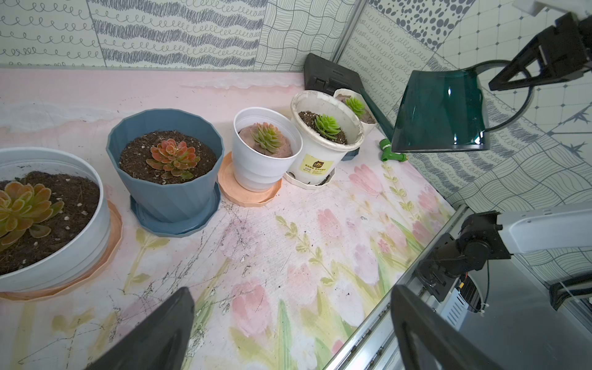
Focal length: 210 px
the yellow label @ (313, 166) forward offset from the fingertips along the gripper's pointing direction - 345 mm
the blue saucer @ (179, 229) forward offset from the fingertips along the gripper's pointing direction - 205 mm
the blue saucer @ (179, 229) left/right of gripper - left
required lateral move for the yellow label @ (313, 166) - right
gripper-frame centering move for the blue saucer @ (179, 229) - left by 182 mm / down by 131 mm
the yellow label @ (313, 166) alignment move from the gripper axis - right by 45 mm / down by 87 mm
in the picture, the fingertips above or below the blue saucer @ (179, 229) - below
